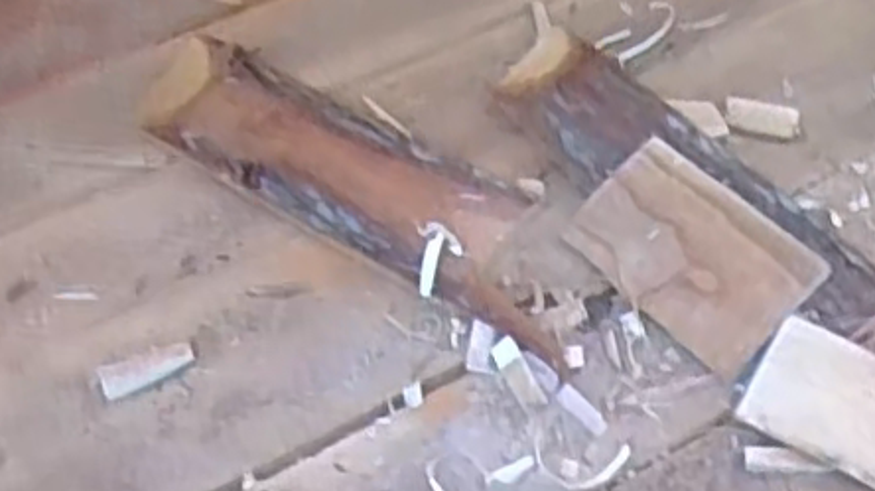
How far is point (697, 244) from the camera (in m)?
0.601
